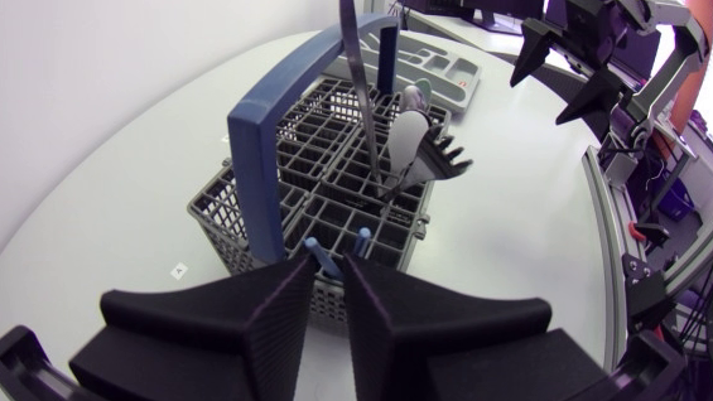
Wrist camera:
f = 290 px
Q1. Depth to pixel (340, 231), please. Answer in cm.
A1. Depth: 17.2 centimetres.

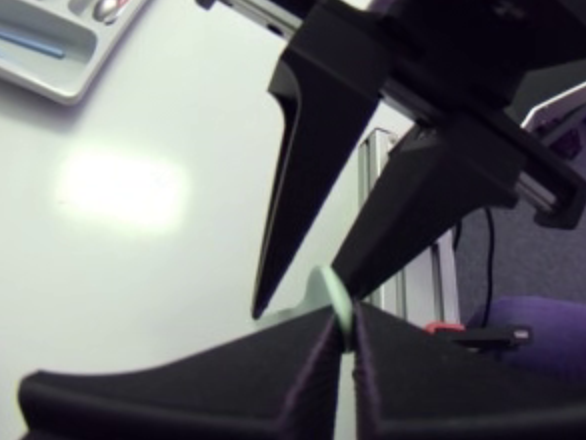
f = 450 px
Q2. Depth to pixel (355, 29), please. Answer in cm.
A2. Depth: 12.2 centimetres.

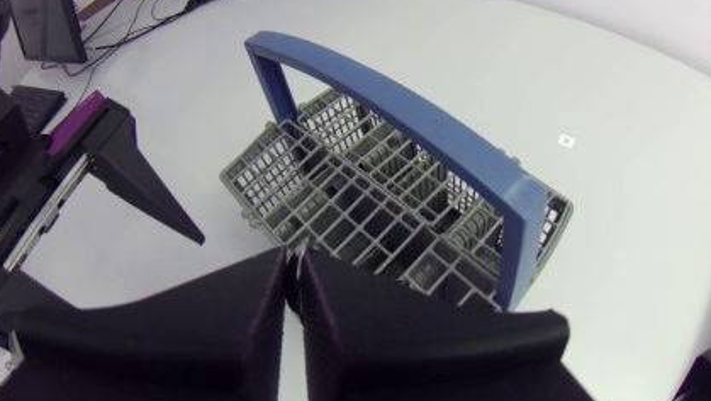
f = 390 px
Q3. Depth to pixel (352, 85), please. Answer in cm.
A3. Depth: 16.7 centimetres.

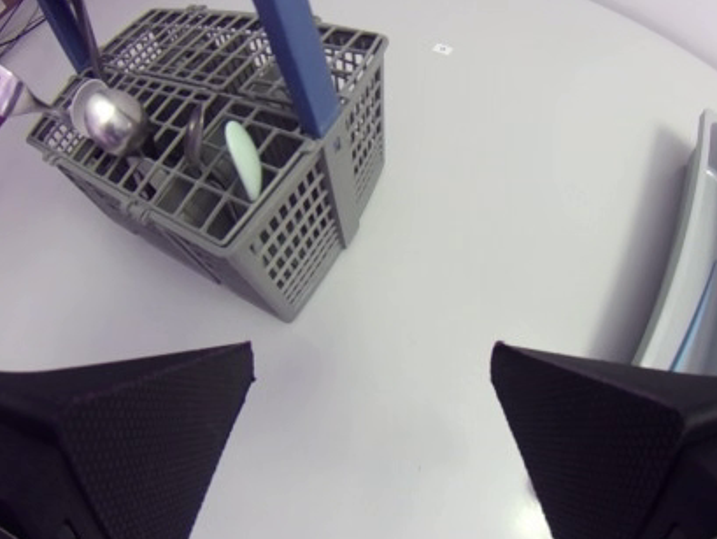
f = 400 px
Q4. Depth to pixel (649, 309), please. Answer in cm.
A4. Depth: 23.8 centimetres.

